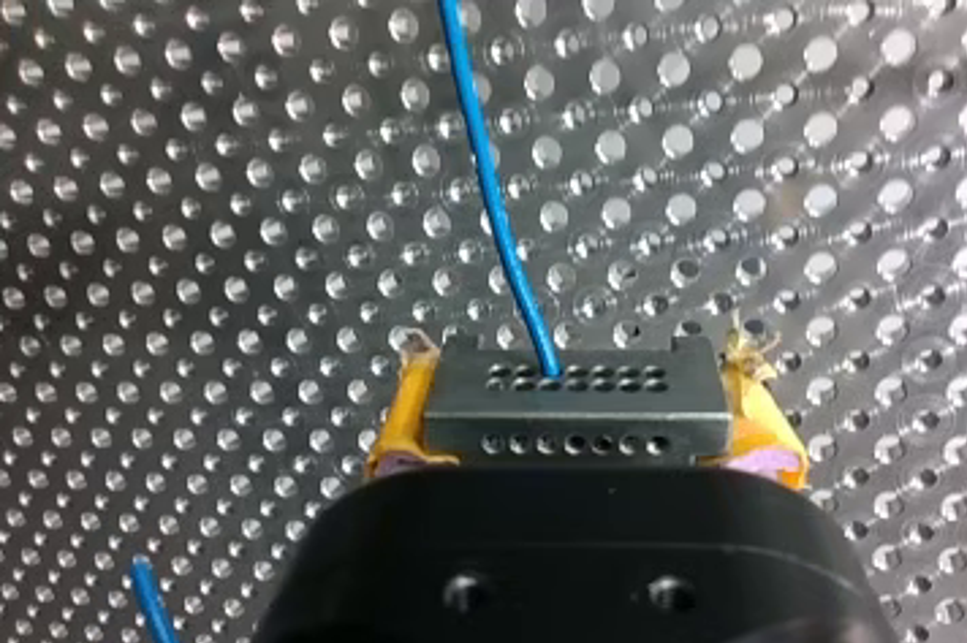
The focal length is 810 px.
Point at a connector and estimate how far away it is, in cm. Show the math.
Pixel: (617, 424)
Edges: (424, 410), (723, 400)
Apparent span = √((723 - 424)² + (410 - 400)²) = 299 px
Real span ≈ 4.6 cm
Distance = focal length × real span / apparent span = 810 × 4.6 / 299 = 12.5 cm
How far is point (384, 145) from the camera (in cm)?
26.0
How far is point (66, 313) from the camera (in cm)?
31.4
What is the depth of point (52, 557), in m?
0.365
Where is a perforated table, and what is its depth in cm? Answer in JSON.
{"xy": [881, 204], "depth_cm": 23.2}
